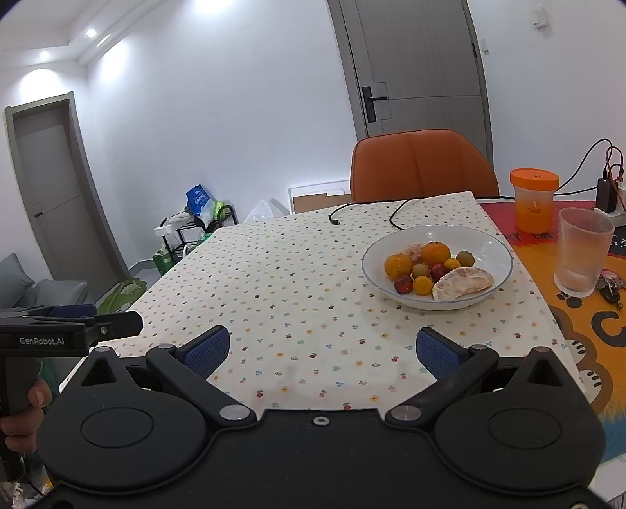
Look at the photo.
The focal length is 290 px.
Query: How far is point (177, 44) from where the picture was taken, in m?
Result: Somewhere near 1.551 metres.
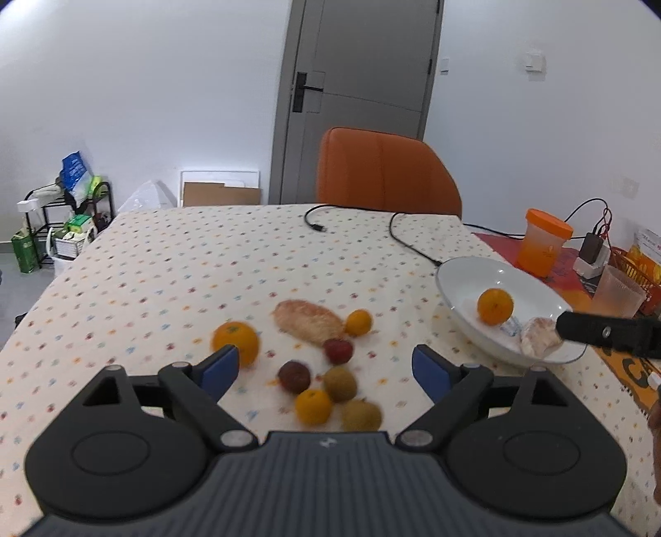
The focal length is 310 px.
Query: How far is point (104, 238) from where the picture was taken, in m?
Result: Somewhere near 0.380 metres.
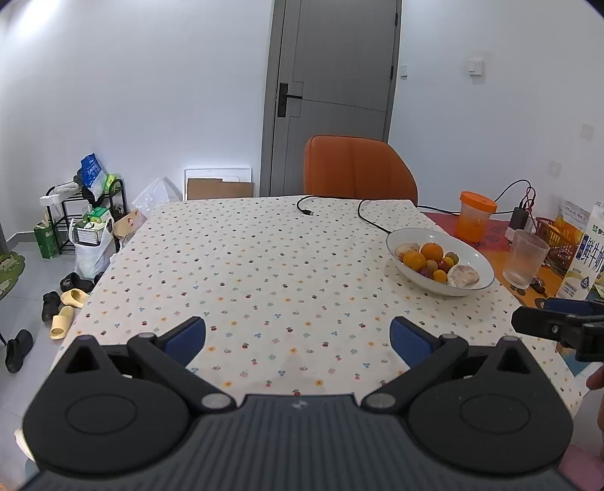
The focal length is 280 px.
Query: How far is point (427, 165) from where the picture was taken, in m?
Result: Somewhere near 1.444 metres.
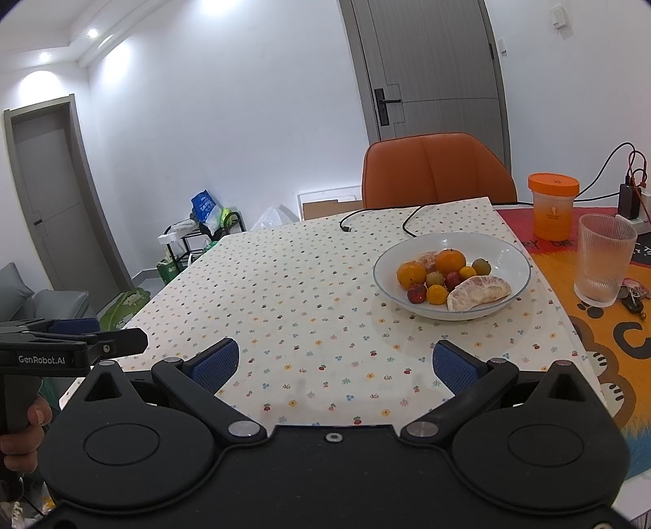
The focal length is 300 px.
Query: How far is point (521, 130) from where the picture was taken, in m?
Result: Somewhere near 1.331 metres.
